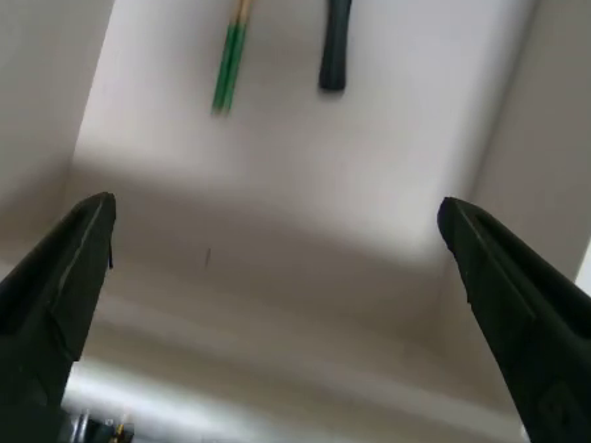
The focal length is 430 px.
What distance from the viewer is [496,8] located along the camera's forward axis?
1.216 feet

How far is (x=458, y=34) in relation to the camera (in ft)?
1.226

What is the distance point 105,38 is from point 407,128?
0.881 ft

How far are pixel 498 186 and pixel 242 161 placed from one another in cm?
20.3

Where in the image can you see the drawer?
[224,325]

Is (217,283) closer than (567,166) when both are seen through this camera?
No

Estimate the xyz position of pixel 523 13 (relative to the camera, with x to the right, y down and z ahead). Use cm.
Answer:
(18.3, -16.9, 36.7)

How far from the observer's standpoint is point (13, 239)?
0.285 meters

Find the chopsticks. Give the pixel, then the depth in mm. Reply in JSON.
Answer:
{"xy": [234, 49], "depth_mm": 355}

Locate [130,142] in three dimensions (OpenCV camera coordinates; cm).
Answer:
(-14.4, -6.9, 36.1)

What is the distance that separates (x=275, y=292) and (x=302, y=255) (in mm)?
40

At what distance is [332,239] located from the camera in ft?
1.258

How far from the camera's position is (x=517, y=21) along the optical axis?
36.9 cm

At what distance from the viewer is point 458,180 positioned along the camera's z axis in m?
0.386

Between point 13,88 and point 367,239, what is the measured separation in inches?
11.44

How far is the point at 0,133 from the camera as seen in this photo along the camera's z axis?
239 mm

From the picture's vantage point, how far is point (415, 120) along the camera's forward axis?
38.3 cm

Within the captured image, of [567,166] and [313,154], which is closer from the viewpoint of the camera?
[567,166]
